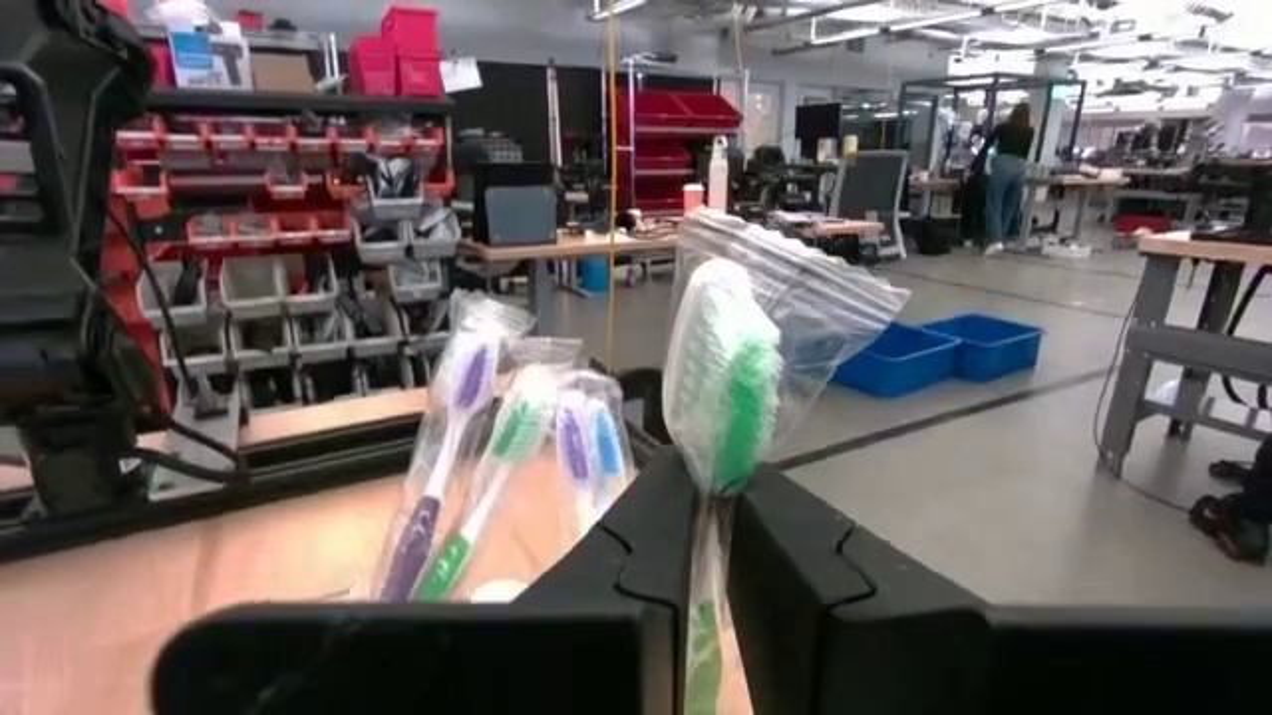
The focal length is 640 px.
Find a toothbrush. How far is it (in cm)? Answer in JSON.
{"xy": [466, 370], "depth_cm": 22.8}
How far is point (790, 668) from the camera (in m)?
0.07
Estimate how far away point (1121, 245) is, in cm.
542.7
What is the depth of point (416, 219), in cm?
197.5
